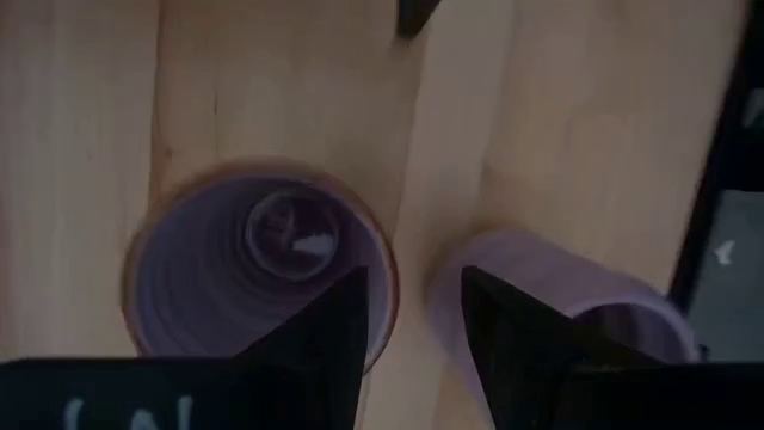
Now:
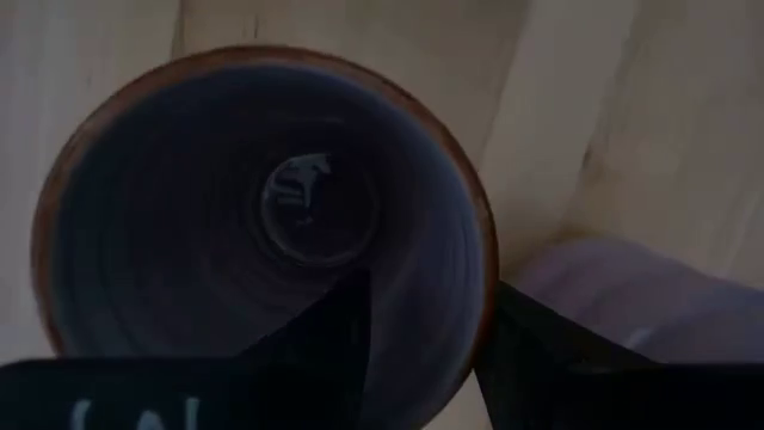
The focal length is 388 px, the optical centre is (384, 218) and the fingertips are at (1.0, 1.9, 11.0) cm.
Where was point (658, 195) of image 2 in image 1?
[545, 191]
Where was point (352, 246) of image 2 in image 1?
[322, 262]
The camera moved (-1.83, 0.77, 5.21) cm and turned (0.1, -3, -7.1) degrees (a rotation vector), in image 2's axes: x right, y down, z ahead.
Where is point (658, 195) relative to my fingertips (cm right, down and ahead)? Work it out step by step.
Match in image 1: (545, 191)
Lens distortion: small
Corrected for the turn = (545, 191) rotated by (-0.1, 3, 7.1) degrees = (571, 213)
Shift in x = 571 − 658 = -87 px
Pixels from centre = 571 − 384 = 187 px
Depth = (focal length × move right − pixels from centre × move ahead) / shift = (388 × (-1.83) − 187 × 5.21) / (-87) = (-710.04 − 974.27) / (-87) = -1684.31 / (-87) = 19.4 cm
Right of the camera ≈ 13.9 cm
Down from the camera ≈ -1.2 cm
From the fingertips = (right, down, depth) − fingertips = (13.9, -1.2, 19.4) − (1.0, 1.9, 11.0) = (12.9, -3.1, 8.4) cm
Between the fingers? no
